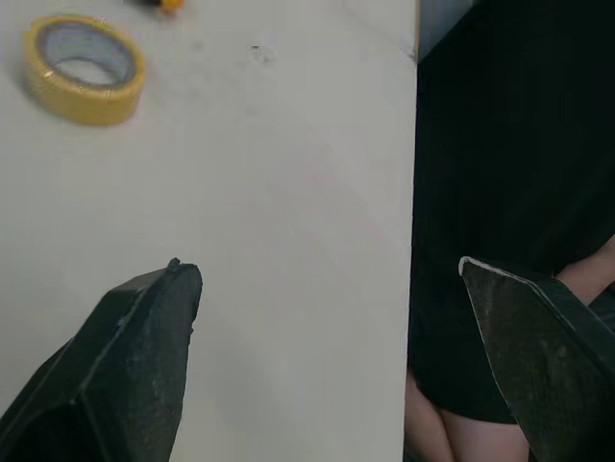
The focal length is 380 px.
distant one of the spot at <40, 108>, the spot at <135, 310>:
spot at <40, 108>
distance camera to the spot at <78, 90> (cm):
15
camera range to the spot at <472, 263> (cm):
10
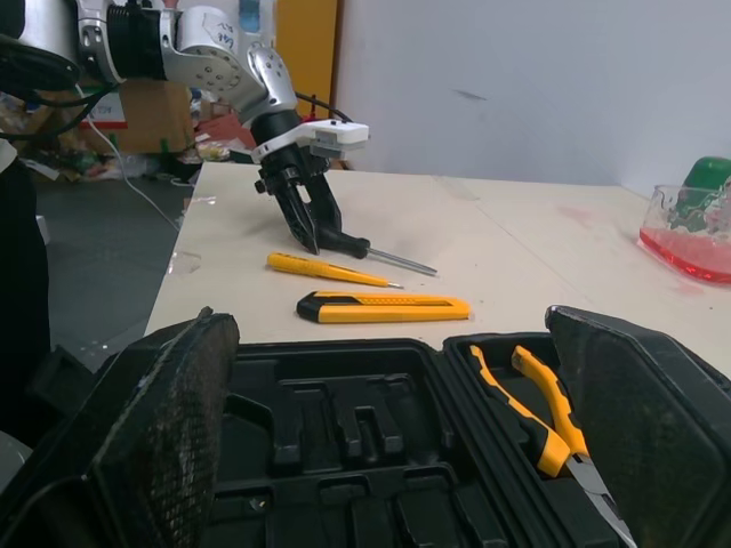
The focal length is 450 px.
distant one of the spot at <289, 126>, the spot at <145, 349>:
spot at <289, 126>
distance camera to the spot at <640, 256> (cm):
53
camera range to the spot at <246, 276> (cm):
39
